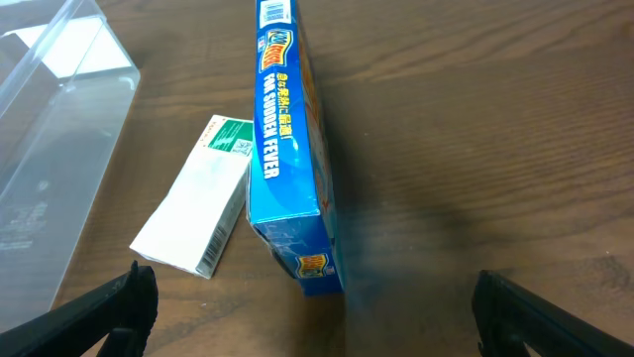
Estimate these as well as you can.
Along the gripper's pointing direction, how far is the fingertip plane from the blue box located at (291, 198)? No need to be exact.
0.03 m.
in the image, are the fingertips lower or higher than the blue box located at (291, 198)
Lower.
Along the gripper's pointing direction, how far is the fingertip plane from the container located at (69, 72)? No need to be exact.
0.20 m.
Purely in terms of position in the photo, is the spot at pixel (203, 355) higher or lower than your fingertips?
Lower.
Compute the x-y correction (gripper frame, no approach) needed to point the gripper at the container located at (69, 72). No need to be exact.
Left: 0.20 m and up: 0.04 m.
